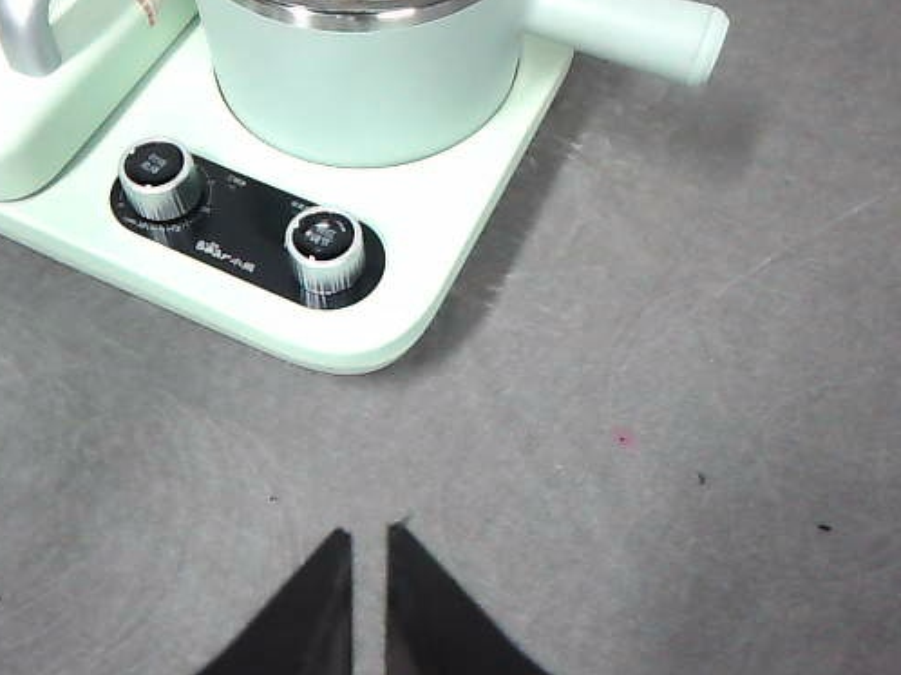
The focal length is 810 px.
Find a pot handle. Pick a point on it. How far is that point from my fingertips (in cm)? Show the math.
Where the fingertips would meet: pixel (372, 555), depth ~ 12.3 cm
Pot handle: pixel (670, 37), depth ~ 33.0 cm
Ahead = object depth - fingertip depth = 33.0 - 12.3 = 20.7 cm
Right of the fingertips ~ 12.2 cm
Down from the fingertips ~ -16.0 cm
Total distance = sqrt(ahead**2 + right**2 + down**2) = sqrt(20.7**2 + 12.2**2 + (-16.0)**2) = 28.9 cm
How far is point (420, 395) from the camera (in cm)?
38.8
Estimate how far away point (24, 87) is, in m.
0.364
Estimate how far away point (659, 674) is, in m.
0.329
